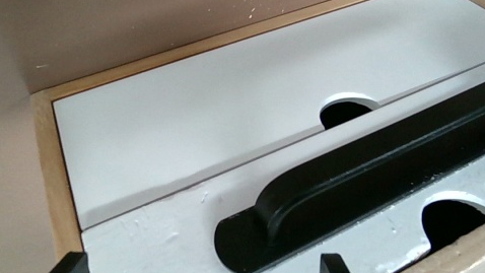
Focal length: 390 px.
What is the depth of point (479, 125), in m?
0.216
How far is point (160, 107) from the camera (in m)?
0.249
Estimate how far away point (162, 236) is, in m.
0.188
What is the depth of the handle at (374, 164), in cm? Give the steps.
Physical size ~ 3.8 cm
Edges: (361, 138), (394, 201)
Size in the image = sqrt((394 - 361)**2 + (201 - 138)**2) = 71 px
Distance = focal length * physical size / size in the image = 390 * 3.8 / 71 = 20.9 cm
